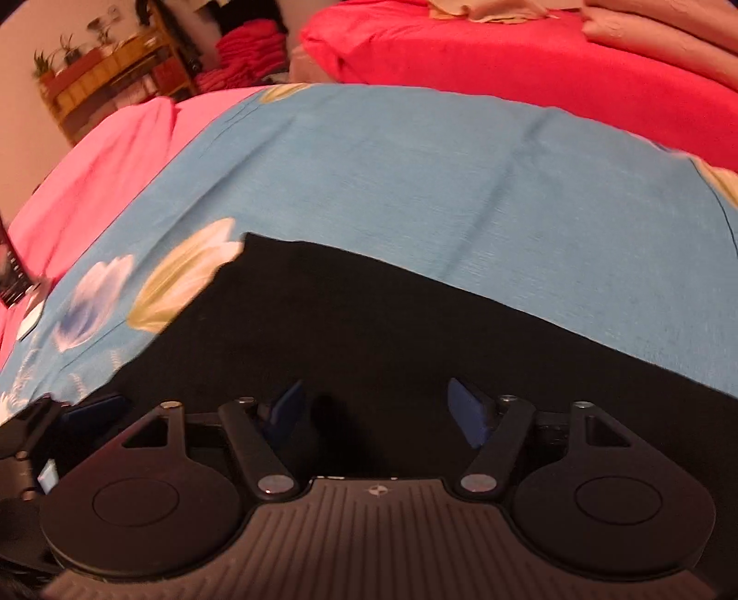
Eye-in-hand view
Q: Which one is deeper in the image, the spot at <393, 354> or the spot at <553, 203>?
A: spot at <553, 203>
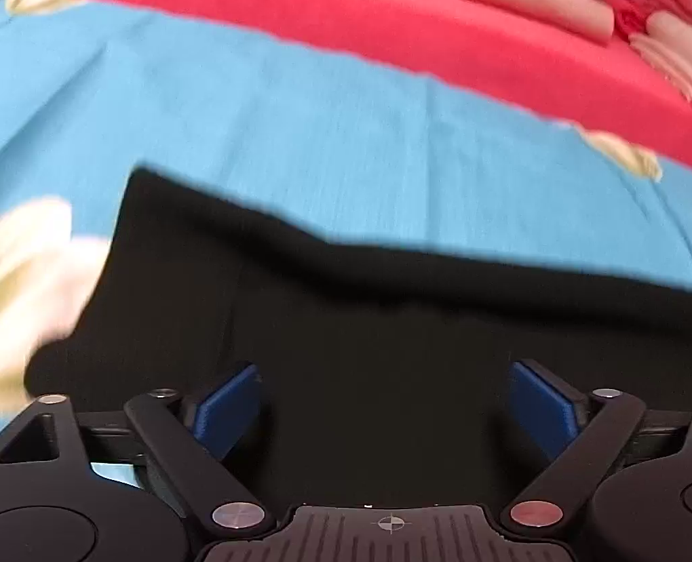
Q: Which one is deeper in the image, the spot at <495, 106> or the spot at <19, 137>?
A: spot at <495, 106>
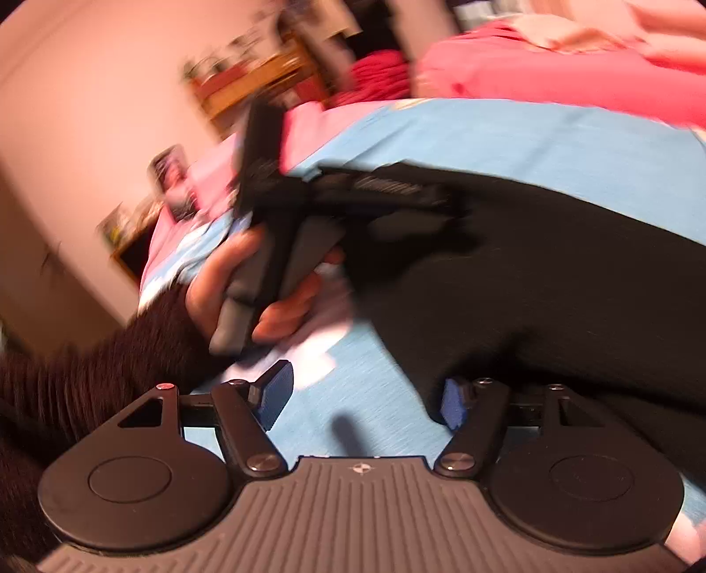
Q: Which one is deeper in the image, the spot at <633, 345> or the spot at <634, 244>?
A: spot at <634, 244>
